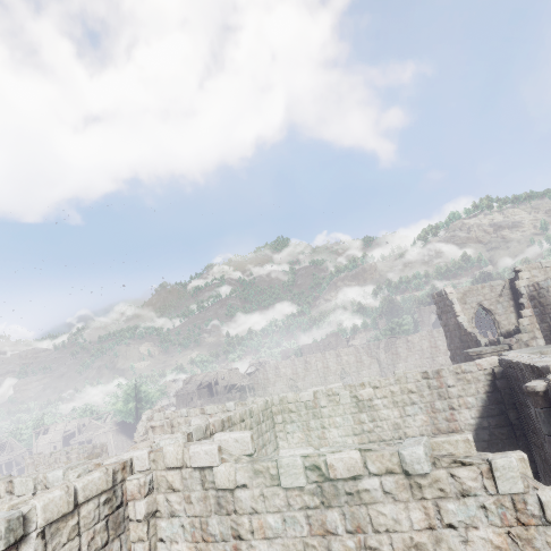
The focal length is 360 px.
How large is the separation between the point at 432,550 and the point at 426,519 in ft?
1.33

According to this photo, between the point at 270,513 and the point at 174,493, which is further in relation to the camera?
the point at 174,493

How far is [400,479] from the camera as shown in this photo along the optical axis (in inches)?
219

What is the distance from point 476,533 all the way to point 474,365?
9859mm

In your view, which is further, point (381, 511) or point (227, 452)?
point (227, 452)

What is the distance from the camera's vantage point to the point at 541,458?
11781 millimetres

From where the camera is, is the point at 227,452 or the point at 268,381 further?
the point at 268,381

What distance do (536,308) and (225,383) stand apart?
6305 centimetres

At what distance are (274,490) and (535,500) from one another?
3784 mm

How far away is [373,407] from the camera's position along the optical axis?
1462 cm

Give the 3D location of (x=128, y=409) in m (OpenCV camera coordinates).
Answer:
(-28.97, 26.88, 68.44)

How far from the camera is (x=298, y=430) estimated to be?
15326mm

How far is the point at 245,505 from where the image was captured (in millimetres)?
6118

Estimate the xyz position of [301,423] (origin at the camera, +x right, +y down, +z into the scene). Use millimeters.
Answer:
(1059, 6486, 15362)

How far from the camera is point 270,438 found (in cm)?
1443

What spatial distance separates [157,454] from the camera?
686 cm

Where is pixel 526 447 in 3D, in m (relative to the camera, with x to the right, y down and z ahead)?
(8.68, 6.07, 12.77)

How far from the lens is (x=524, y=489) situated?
5110 millimetres

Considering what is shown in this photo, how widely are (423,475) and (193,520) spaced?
4104 millimetres

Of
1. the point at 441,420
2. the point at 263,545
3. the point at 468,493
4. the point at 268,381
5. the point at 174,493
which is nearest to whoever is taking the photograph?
the point at 468,493

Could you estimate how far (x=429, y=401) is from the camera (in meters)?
14.1

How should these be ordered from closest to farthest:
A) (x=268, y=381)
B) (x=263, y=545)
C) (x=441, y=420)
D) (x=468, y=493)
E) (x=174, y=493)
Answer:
(x=468, y=493) → (x=263, y=545) → (x=174, y=493) → (x=441, y=420) → (x=268, y=381)

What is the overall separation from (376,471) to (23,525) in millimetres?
5215
